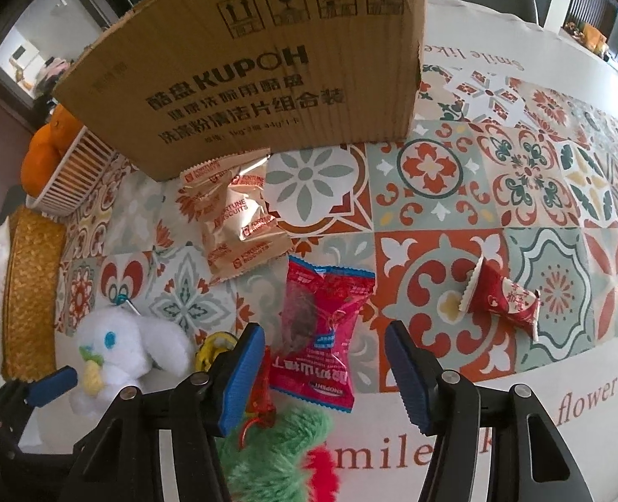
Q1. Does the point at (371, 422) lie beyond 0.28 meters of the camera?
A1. no

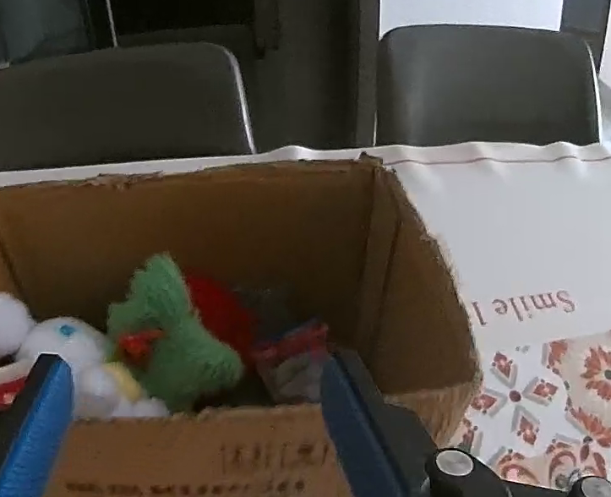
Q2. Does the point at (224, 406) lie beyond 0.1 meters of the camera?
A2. yes

